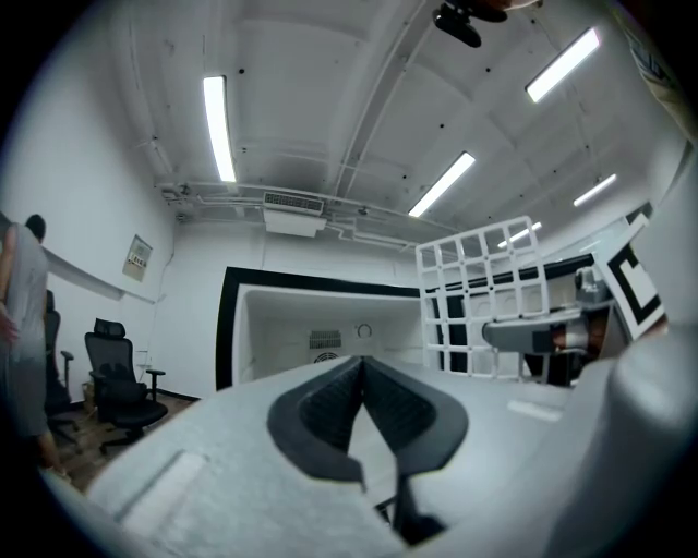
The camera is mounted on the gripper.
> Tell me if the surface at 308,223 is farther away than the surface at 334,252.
no
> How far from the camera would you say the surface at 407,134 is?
183 cm
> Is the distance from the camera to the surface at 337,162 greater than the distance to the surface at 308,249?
no
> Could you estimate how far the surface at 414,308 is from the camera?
39 cm
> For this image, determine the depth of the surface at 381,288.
31 cm
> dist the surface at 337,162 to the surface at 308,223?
106 cm
